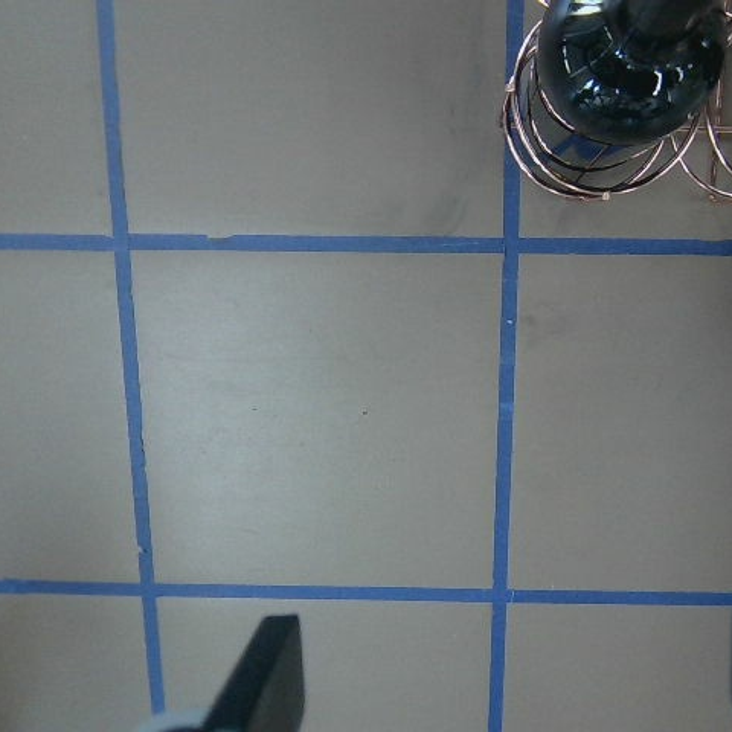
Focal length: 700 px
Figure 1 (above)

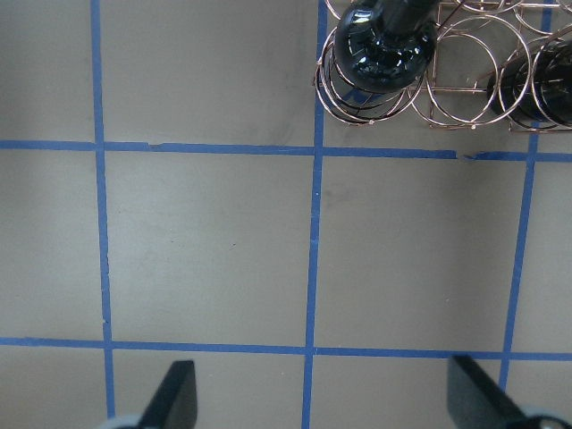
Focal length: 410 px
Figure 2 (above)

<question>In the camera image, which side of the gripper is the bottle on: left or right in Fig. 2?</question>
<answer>Right</answer>
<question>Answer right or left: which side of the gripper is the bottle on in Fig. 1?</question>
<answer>Right</answer>
